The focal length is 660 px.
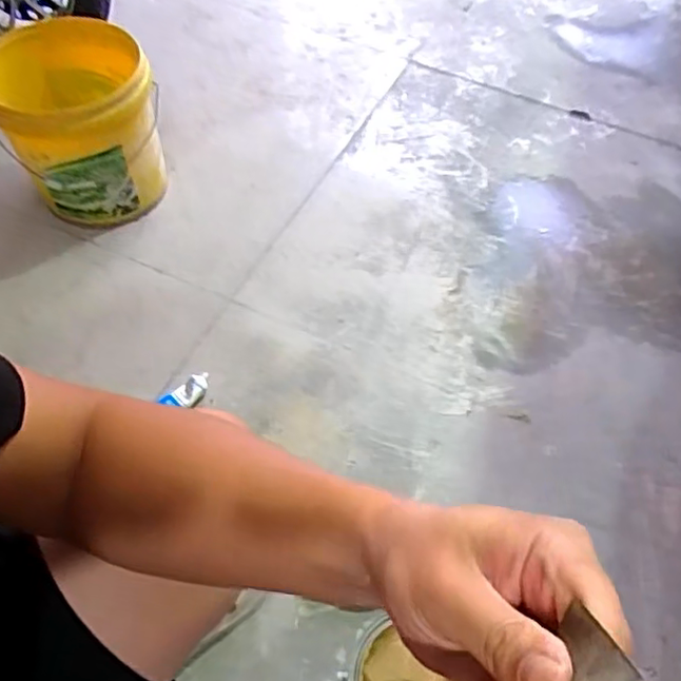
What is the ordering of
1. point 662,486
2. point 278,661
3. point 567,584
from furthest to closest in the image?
1. point 662,486
2. point 278,661
3. point 567,584

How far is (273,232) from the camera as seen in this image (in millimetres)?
1164

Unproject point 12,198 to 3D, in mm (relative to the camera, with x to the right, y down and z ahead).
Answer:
(-568, -246, 1173)

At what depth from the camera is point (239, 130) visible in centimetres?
130.1

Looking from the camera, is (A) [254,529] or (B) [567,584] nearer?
(B) [567,584]

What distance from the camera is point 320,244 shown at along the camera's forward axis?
45.07 inches

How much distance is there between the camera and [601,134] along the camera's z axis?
1319mm

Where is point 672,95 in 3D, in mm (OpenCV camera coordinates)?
(728, -538, 1408)

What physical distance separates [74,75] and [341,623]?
962 millimetres

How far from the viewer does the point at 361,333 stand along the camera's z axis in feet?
3.472

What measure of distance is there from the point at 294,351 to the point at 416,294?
22.7cm

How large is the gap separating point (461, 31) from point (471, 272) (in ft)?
2.221

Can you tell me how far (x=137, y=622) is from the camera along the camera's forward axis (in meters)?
0.456

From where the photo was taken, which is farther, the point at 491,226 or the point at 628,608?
the point at 491,226

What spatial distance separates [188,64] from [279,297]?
1.970 ft

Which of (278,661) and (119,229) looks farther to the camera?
(119,229)

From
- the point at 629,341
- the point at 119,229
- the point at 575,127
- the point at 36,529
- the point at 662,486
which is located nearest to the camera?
the point at 36,529

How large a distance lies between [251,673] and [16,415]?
0.583 meters

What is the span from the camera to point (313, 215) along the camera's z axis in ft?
3.918

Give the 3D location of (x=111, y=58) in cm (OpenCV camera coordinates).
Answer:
(-37.0, -45.7, 109.0)

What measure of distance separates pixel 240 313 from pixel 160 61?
62.9 cm

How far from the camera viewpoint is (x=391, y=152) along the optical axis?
127.5 cm

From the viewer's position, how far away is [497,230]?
1.178 meters
